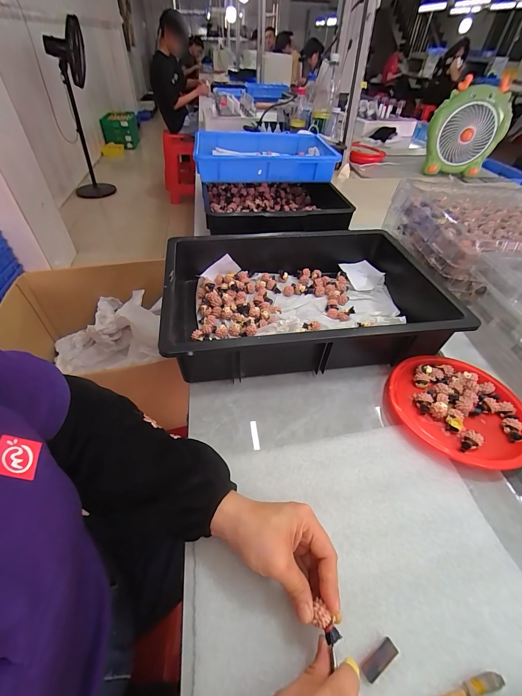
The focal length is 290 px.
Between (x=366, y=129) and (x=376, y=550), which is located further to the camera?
(x=366, y=129)

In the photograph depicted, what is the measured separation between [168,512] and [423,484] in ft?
0.952

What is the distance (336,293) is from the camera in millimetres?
593

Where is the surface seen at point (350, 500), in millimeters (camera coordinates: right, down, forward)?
(101, 173, 331)

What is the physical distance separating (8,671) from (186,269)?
57.6 cm

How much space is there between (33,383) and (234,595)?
26.7 cm

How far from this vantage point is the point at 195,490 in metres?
0.268

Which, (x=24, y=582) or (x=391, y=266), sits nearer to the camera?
(x=24, y=582)

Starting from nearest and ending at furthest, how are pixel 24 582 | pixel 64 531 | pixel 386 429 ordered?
1. pixel 24 582
2. pixel 64 531
3. pixel 386 429

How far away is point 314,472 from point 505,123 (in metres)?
1.575

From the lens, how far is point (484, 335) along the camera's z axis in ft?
1.699

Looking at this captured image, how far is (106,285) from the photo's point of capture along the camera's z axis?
79.8 centimetres

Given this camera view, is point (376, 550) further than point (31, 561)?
Yes

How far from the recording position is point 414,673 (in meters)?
0.240

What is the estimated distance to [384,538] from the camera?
1.007 feet

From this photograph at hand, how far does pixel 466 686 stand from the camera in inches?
9.18

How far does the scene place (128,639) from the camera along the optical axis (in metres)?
0.325

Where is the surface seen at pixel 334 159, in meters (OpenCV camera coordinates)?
(0.183, -0.471, 0.762)

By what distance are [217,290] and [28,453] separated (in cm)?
41.9

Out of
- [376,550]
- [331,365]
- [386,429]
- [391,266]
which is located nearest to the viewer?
[376,550]

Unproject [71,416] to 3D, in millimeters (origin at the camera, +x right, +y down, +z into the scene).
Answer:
(-189, 68, 285)

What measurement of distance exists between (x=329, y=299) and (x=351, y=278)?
96 millimetres

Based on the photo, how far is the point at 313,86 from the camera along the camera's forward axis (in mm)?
1371
